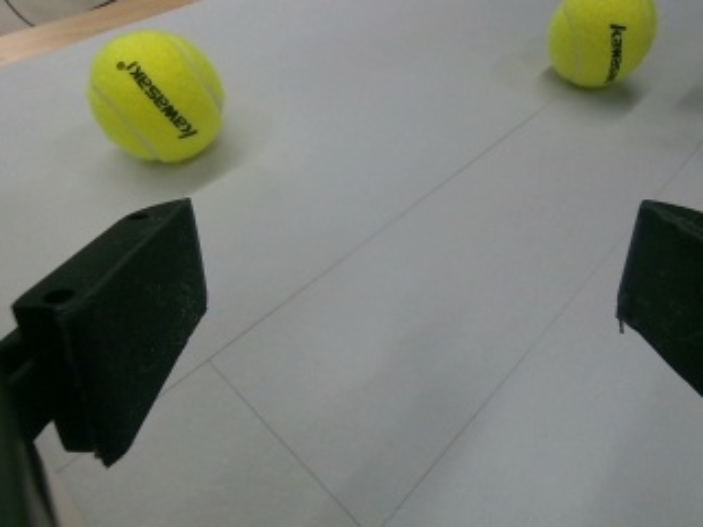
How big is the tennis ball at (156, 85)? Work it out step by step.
True span ~ 6.3 cm
Edge pixels: (148, 160), (163, 33)
Span in the image = sqrt((163 - 148)**2 + (160 - 33)**2) = 128 px
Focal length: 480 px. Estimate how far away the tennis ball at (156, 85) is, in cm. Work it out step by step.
Distance = focal length * true span / span in the image = 480 * 6.3 / 128 = 23.6 cm
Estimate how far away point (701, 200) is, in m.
0.265
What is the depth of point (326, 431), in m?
0.175
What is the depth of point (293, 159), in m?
0.274
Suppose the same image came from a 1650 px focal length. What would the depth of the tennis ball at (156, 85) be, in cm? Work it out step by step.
Distance = focal length * true span / span in the image = 1650 * 6.3 / 128 = 81.2 cm
